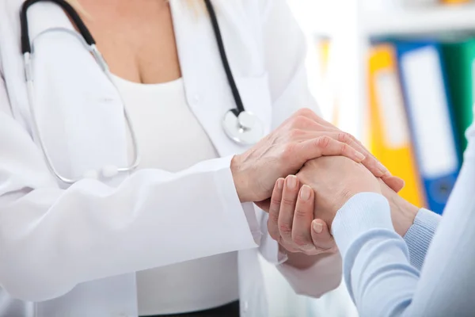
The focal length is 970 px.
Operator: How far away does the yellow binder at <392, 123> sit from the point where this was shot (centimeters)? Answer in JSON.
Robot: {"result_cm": 169.0}
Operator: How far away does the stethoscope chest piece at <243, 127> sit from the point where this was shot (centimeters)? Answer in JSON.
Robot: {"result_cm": 120.3}
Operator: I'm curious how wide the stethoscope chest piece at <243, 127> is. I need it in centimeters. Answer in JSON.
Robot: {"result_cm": 4.0}
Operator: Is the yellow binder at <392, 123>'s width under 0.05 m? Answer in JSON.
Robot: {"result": false}
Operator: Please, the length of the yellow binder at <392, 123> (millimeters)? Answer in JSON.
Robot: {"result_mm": 279}
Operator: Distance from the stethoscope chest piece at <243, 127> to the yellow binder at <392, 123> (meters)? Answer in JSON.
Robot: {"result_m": 0.554}
